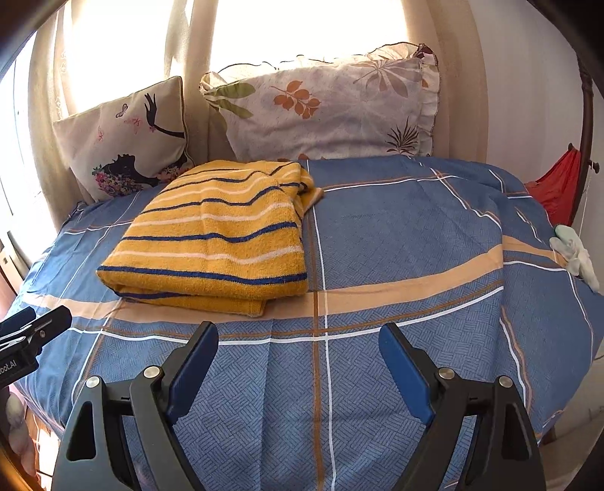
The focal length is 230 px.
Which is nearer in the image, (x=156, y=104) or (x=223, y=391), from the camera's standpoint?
(x=223, y=391)

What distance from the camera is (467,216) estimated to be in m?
0.243

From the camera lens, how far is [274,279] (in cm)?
17.1

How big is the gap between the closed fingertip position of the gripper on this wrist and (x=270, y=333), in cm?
4.8

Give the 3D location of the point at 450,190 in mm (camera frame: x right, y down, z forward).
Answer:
(240, -109, 297)

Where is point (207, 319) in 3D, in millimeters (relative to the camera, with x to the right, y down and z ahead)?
(-77, 50, 180)

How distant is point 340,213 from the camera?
0.286 metres

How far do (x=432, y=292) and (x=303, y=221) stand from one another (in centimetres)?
16.9

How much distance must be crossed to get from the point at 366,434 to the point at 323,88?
0.482 metres

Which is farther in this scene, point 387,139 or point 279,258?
point 387,139

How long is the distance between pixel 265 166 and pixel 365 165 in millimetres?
198

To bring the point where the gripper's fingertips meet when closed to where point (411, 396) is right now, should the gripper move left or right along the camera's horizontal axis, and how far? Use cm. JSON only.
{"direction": "right", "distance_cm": 4.1}

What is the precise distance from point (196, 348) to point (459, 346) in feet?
0.557

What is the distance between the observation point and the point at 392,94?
13.33 inches

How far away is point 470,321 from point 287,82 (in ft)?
1.480

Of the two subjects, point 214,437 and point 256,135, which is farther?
point 256,135

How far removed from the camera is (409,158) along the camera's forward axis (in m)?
0.410

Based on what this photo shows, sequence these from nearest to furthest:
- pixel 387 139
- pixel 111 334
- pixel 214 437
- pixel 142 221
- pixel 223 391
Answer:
pixel 214 437, pixel 223 391, pixel 111 334, pixel 142 221, pixel 387 139

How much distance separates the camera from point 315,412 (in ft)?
0.393

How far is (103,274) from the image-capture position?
17.8cm

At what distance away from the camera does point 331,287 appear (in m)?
0.199

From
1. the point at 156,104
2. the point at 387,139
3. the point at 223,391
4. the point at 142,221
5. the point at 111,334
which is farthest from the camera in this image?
the point at 387,139

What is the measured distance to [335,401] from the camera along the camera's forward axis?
125mm

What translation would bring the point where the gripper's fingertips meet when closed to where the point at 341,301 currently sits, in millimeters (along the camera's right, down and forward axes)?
(35, -2, 57)

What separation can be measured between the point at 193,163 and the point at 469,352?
607mm

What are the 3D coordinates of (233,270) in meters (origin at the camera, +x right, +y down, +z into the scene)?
(-0.051, 0.008, 0.176)

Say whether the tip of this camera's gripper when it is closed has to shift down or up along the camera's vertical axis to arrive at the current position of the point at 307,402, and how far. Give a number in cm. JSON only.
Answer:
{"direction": "down", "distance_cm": 5.4}
